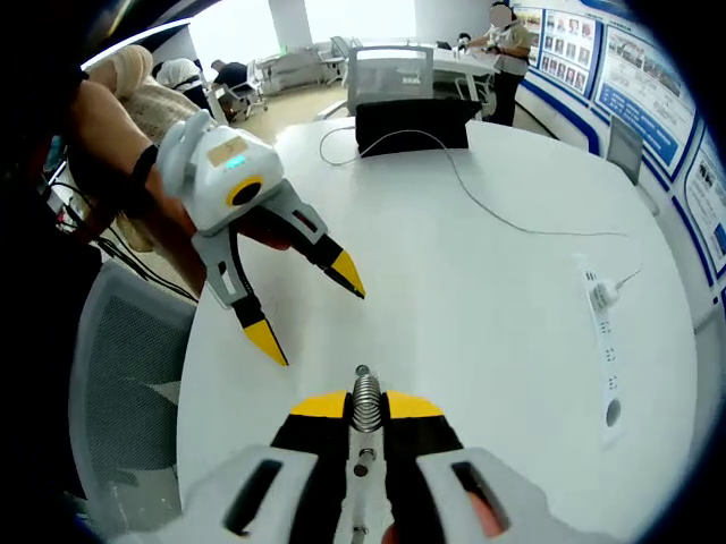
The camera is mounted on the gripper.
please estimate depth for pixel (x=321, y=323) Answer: ~25.6 cm
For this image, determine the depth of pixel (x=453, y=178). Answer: ~35.8 cm
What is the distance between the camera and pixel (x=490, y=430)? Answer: ~18.3 cm
